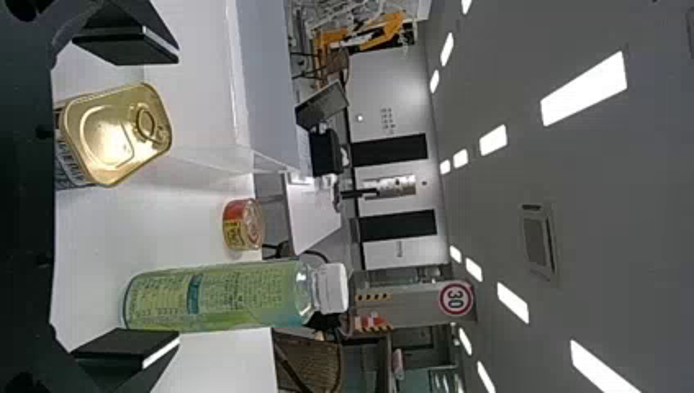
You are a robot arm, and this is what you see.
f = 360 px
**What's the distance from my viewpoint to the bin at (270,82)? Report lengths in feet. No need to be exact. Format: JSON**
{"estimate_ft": 2}

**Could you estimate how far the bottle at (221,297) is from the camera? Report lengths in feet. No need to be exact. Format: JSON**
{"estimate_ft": 1}

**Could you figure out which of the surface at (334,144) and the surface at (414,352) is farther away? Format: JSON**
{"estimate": "surface at (414,352)"}

